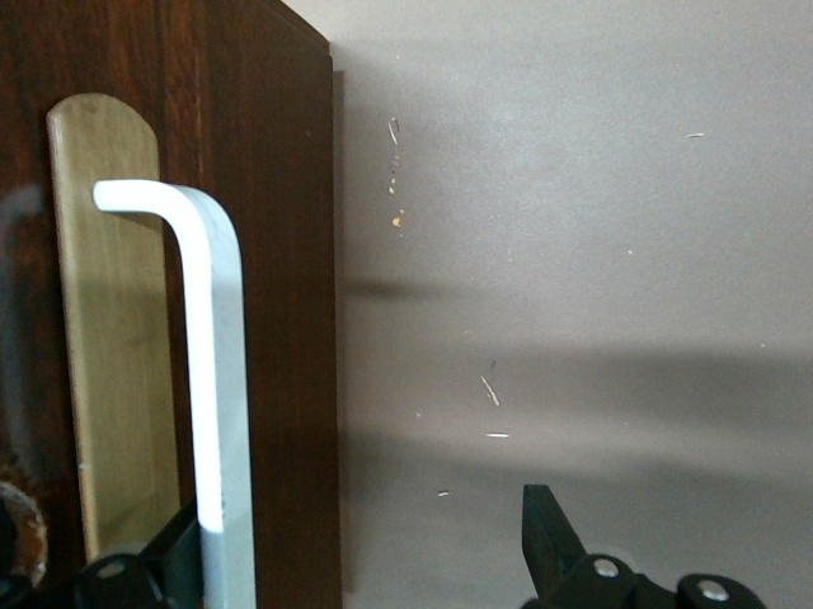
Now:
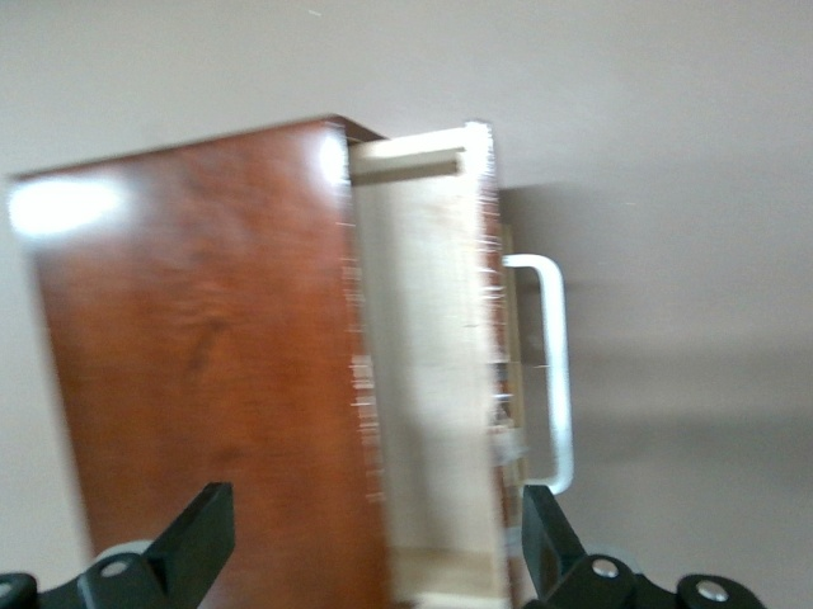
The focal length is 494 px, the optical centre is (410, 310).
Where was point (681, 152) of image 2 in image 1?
out of view
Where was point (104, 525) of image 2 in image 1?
out of view
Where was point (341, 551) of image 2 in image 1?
out of view
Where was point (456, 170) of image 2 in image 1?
out of view
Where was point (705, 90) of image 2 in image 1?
out of view
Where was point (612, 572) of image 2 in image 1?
on the gripper
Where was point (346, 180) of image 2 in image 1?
out of view
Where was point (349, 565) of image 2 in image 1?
out of view
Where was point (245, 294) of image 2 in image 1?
out of view
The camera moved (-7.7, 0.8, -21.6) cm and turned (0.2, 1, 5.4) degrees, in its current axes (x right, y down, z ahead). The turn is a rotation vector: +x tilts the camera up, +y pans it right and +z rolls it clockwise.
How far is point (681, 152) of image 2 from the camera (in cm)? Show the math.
In image 1: out of view, so can't triangulate
Depth ≈ 41.0 cm
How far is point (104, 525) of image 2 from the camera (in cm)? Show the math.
In image 1: out of view, so can't triangulate
Depth ≈ 38.2 cm
